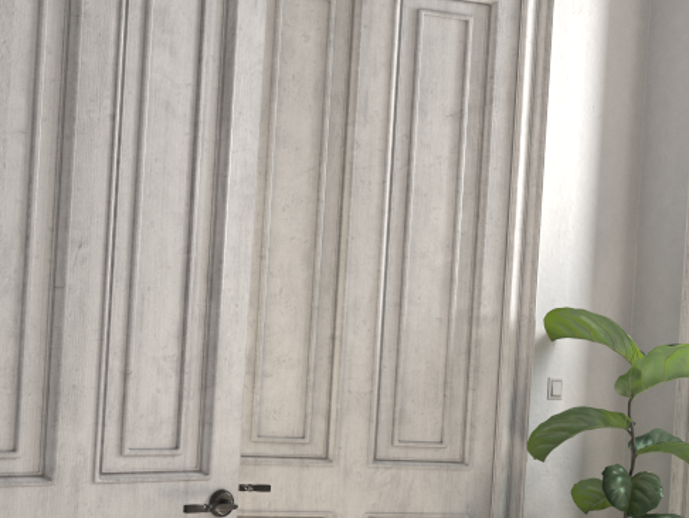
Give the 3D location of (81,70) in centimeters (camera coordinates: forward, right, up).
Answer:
(332, -68, 49)

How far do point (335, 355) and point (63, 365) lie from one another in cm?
115

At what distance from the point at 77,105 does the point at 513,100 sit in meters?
1.69

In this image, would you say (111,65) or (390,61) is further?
(390,61)

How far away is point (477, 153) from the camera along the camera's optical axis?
437cm

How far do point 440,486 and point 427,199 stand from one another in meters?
0.98

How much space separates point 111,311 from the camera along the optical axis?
3379 mm

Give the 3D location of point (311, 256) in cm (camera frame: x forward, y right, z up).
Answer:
(417, -11, 1)

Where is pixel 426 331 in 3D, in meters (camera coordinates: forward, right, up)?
(4.28, 0.28, -0.25)

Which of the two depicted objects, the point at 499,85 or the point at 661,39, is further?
the point at 661,39

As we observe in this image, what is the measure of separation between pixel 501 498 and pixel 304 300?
984 millimetres

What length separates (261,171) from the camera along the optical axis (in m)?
4.13

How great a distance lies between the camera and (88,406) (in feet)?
10.9

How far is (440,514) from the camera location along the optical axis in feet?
13.9

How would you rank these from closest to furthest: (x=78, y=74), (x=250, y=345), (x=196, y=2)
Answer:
(x=78, y=74), (x=196, y=2), (x=250, y=345)

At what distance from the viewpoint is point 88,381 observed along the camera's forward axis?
3.31 meters

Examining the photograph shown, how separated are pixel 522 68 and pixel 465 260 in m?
0.69

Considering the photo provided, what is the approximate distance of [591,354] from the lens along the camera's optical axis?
465 cm

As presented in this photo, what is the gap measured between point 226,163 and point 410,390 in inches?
44.0

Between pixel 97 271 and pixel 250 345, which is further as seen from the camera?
pixel 250 345

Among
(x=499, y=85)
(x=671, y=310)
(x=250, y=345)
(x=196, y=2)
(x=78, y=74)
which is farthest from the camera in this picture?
(x=671, y=310)

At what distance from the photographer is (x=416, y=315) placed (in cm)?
428

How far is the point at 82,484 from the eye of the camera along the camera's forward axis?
3.30m
